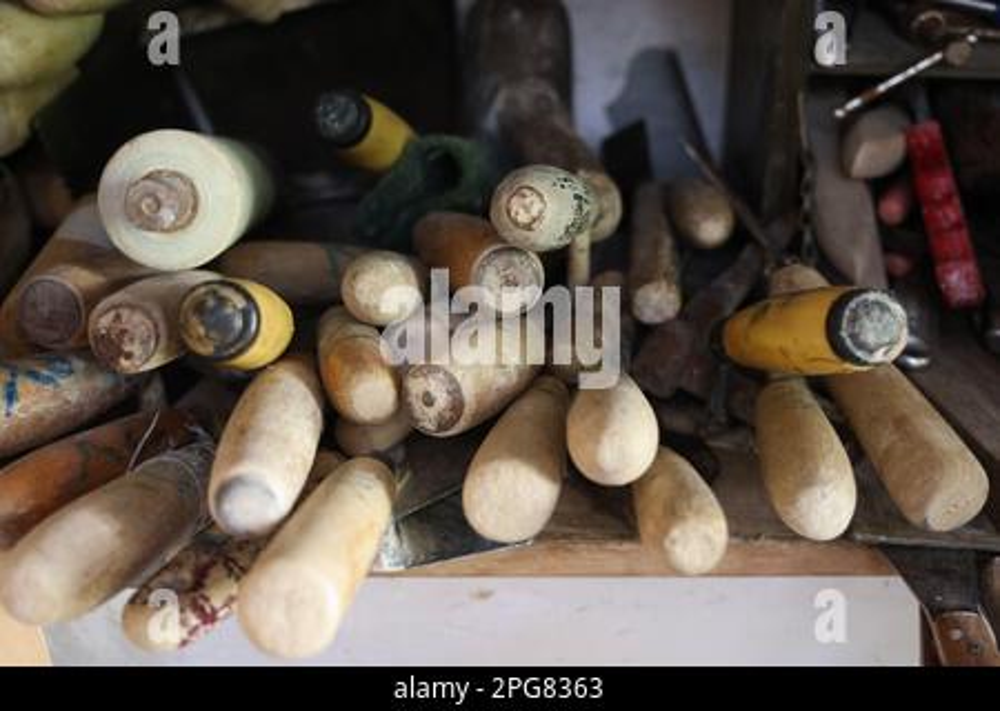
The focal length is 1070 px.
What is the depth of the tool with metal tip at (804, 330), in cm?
49.4
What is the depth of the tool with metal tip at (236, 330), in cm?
48.8
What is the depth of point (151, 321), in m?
0.511
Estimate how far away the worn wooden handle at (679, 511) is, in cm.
46.5
